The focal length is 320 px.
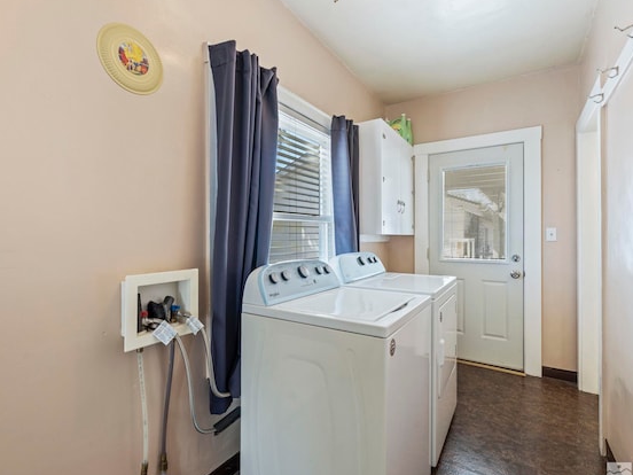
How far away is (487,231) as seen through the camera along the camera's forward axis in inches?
116

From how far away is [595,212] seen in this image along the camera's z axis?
2.42m

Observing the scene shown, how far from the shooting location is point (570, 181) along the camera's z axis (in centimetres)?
260

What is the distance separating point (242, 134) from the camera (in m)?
1.46

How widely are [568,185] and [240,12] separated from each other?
2.73 meters

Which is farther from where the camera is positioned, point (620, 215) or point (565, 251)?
point (565, 251)

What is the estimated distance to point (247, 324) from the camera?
1.37 meters

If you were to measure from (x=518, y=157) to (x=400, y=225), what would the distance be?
45.8 inches

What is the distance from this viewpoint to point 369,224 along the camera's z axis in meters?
2.51

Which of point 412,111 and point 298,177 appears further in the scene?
point 412,111

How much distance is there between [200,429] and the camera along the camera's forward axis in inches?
51.8

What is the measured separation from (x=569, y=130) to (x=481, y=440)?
2451mm

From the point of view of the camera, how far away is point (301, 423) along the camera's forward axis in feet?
3.96

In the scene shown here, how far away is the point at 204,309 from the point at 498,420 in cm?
200

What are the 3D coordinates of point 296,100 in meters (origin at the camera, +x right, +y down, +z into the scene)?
(-0.12, -0.83, 1.91)

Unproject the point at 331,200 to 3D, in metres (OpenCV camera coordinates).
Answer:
(0.11, -0.28, 2.38)

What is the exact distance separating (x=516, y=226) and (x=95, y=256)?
3.05m

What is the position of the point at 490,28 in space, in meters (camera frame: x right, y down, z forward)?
(1.17, -1.41, 2.15)

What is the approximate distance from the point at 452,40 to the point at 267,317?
91.1 inches

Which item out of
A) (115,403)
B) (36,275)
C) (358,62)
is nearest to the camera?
(36,275)

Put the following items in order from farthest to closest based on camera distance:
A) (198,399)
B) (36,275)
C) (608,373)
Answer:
(608,373) → (198,399) → (36,275)

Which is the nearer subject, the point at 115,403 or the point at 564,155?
the point at 115,403

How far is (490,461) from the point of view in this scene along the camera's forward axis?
1708mm
